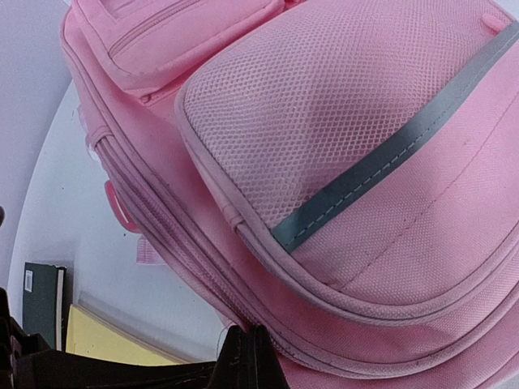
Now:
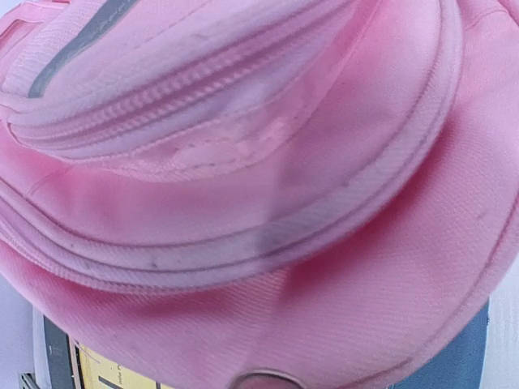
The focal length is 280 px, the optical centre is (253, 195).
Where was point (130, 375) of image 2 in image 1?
out of view
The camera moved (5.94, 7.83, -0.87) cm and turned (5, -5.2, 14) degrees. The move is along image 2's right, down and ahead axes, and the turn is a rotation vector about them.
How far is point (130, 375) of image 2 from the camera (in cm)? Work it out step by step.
In image 1: out of view, so can't triangulate
Depth by eye ≈ 19.9 cm
